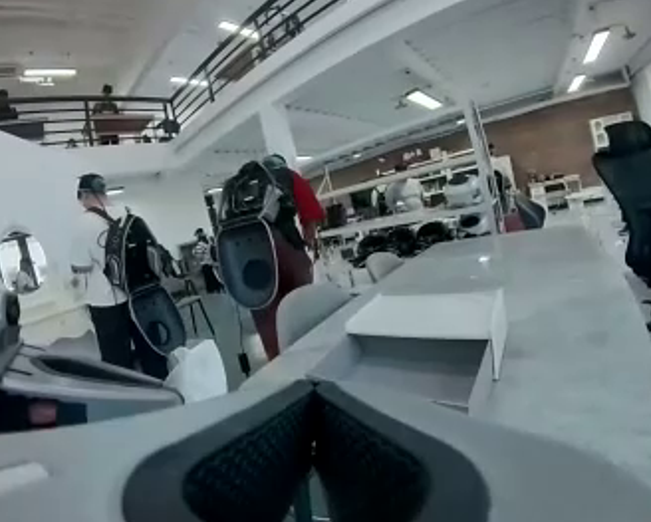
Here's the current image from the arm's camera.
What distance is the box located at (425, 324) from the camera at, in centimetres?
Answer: 45.1
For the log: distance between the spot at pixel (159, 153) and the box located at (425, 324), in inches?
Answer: 219.5
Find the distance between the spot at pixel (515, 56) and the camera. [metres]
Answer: 3.147
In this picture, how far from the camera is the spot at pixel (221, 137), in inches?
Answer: 157.2
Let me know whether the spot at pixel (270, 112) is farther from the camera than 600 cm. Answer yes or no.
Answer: No
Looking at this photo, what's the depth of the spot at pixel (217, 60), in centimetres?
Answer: 405.7
